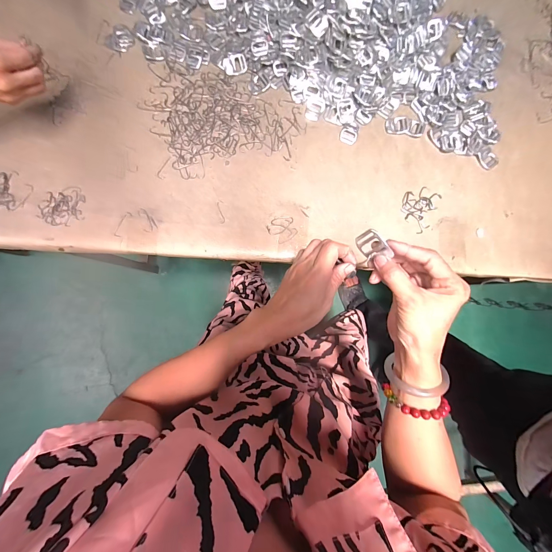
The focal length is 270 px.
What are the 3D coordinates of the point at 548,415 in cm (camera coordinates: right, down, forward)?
(41.2, 21.2, 40.6)

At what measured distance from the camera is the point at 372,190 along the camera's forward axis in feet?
1.515

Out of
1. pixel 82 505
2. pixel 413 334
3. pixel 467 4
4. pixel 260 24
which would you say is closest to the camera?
pixel 82 505

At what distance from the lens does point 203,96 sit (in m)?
0.460

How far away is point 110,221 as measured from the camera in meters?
0.437

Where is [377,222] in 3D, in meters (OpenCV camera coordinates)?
(0.173, -0.091, 0.459)

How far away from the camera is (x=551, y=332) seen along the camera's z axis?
111.2cm

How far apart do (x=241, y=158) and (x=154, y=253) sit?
0.213 m

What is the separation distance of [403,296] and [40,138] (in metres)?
0.594

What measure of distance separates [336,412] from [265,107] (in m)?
0.507

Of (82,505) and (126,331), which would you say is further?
(126,331)

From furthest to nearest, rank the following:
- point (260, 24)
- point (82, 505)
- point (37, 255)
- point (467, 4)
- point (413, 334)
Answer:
point (37, 255), point (467, 4), point (260, 24), point (413, 334), point (82, 505)

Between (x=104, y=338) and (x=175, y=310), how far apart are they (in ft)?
1.072

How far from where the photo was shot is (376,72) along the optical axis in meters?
0.464

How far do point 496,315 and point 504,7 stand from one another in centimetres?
114.2

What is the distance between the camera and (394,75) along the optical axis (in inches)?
18.71

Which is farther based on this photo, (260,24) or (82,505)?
(260,24)

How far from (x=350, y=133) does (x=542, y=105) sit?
0.365 meters

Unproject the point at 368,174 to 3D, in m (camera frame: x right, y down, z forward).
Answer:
(0.160, -0.176, 0.464)

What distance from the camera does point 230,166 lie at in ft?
1.488

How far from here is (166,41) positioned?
461mm

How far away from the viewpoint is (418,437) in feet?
0.981

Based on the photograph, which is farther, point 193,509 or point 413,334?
point 413,334
